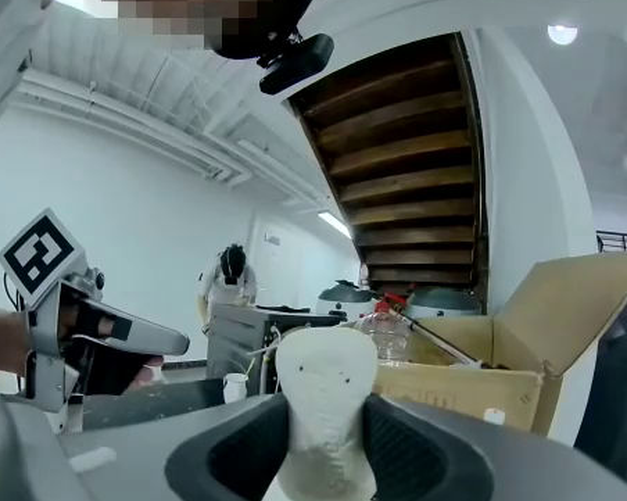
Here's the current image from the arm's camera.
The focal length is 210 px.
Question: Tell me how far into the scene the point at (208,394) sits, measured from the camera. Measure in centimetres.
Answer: around 56.9 cm

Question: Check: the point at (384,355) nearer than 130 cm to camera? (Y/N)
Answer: Y

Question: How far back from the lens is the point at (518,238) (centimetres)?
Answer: around 83.5 cm

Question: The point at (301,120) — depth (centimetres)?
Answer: around 165.1 cm

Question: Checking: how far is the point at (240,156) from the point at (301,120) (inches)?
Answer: around 30.0 in

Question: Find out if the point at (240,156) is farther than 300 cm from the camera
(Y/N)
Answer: N

